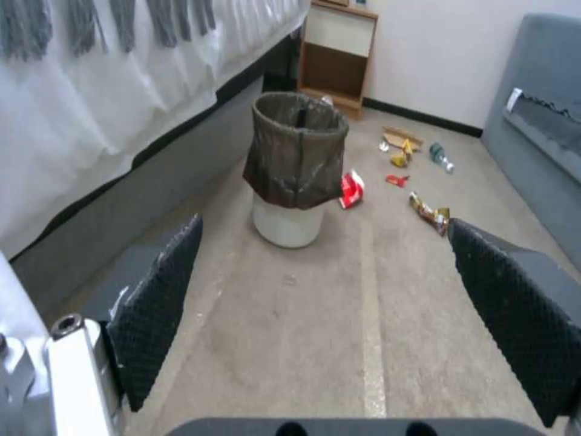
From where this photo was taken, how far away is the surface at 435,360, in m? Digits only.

0.616

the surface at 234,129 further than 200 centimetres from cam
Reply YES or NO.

NO.

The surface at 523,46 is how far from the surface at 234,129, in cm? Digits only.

155.2

